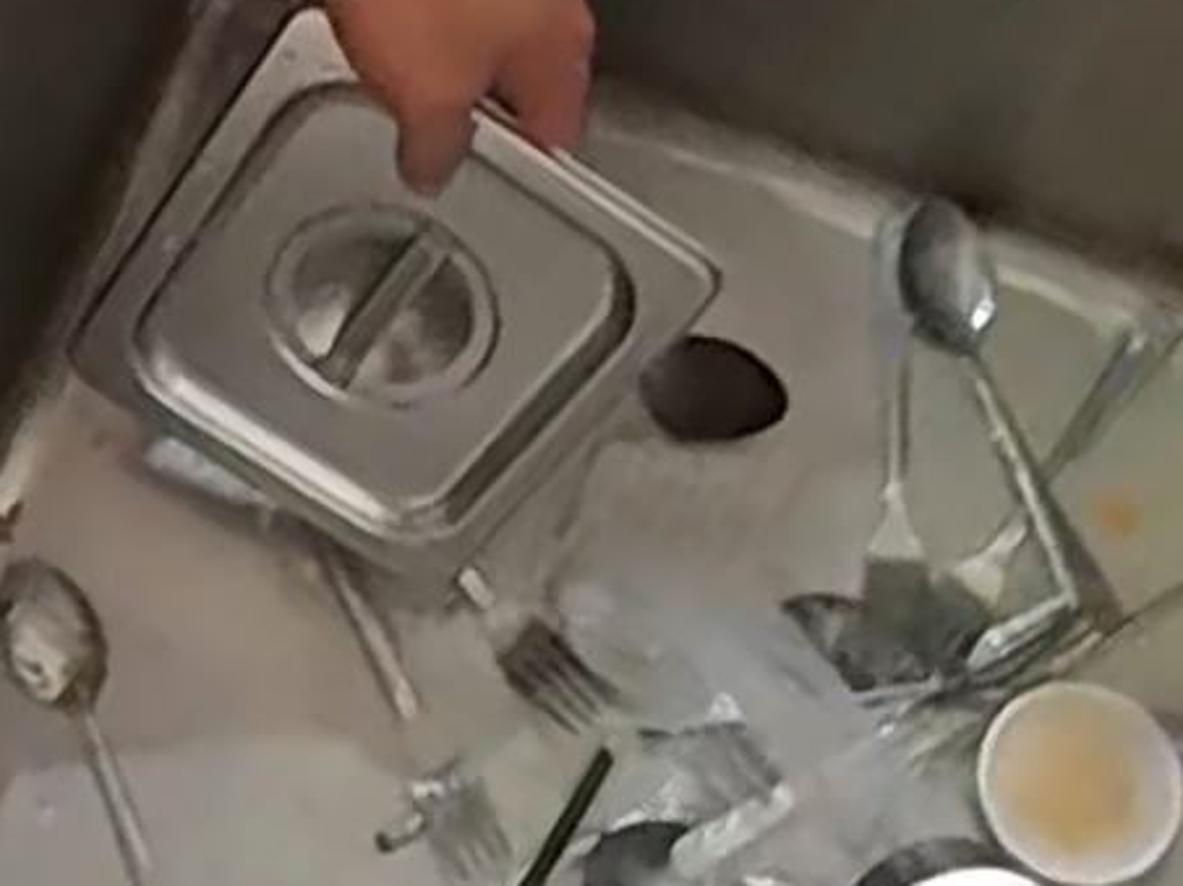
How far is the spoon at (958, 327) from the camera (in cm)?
72.1
